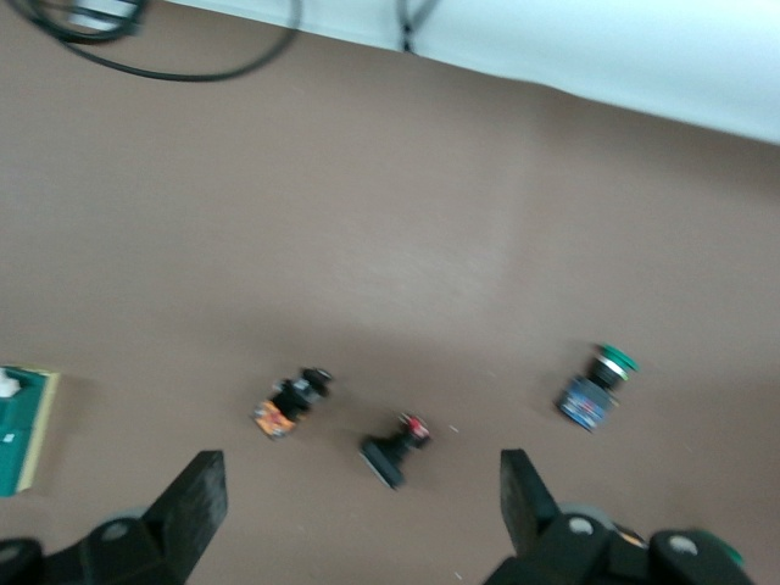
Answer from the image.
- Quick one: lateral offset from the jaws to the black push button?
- About 2 cm to the right.
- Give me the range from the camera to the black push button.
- Approximately 45 cm.
